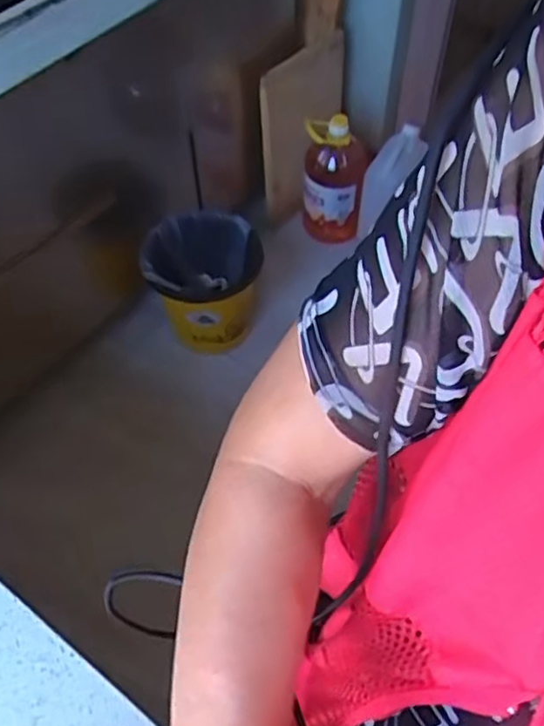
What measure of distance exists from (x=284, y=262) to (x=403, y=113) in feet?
1.688

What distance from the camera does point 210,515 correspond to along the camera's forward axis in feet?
1.071

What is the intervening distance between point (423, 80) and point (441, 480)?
1.627m

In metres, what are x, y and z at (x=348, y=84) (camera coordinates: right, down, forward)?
(0.197, -0.718, 1.751)

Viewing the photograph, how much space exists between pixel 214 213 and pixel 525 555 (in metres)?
1.418

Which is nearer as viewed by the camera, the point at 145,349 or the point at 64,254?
the point at 64,254

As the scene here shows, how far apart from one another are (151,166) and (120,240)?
0.214 m

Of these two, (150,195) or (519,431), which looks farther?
(150,195)

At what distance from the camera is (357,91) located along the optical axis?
1740 millimetres

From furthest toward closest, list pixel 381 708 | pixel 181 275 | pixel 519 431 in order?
pixel 181 275, pixel 381 708, pixel 519 431

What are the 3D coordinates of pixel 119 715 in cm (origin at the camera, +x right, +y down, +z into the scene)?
(-11.2, 26.0, 48.7)

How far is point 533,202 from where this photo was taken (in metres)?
0.222

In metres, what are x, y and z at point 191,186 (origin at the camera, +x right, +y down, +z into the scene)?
(-0.202, -0.443, 1.697)

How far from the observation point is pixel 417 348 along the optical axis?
10.49 inches

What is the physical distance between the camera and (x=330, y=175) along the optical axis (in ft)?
5.536

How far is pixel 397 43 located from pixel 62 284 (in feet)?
3.295

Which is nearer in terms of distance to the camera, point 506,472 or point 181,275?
point 506,472

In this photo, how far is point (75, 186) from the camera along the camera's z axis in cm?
133.1

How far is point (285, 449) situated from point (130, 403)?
1.314 m

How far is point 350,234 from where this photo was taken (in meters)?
1.836

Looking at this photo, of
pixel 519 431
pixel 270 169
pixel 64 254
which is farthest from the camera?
pixel 270 169

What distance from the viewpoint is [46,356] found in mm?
1459

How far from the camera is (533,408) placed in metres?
0.236
